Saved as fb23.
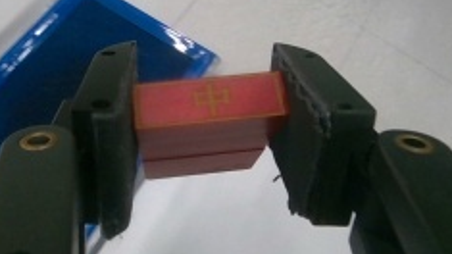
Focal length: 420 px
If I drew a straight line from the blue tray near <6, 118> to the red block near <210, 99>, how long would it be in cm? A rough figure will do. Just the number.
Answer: 12
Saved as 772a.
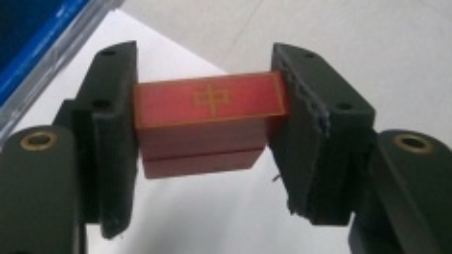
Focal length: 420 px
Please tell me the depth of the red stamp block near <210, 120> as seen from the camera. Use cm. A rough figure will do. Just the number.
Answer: 10
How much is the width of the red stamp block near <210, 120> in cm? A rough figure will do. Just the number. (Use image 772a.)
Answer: 3
